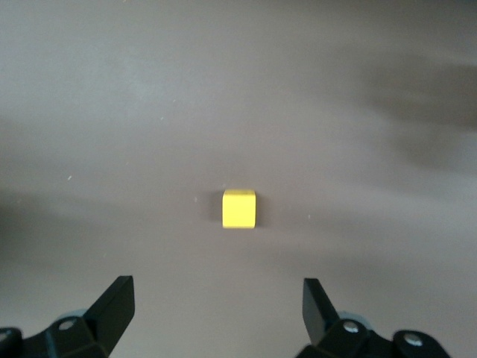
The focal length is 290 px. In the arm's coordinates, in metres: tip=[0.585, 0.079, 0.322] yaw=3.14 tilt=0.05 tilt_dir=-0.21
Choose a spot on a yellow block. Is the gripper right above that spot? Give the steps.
Yellow block: at (239, 203)
Spot straight below the gripper: (241, 201)
Gap right in the image ~ -0.002 m
Gap up in the image ~ -0.003 m
Image right, in the arm's axes = (cos(yaw), sin(yaw)) = (cos(3.14), sin(3.14)) = (-1.000, 0.002)
Image up, in the arm's axes = (-sin(yaw), cos(yaw)) = (-0.002, -1.000)
Move = gap right * image right + gap up * image up = -0.002 * (-1.000, 0.002) + (-0.003) * (-0.002, -1.000) = (0.002, 0.003) m
Target = tip + move = (0.585, 0.079) + (0.002, 0.003) = (0.587, 0.082) m
Distance to move = sqrt(0.002**2 + 0.003**2) = 0.004 m
Lined up (within 0.02 m)? 0.004 < 0.02, so yes
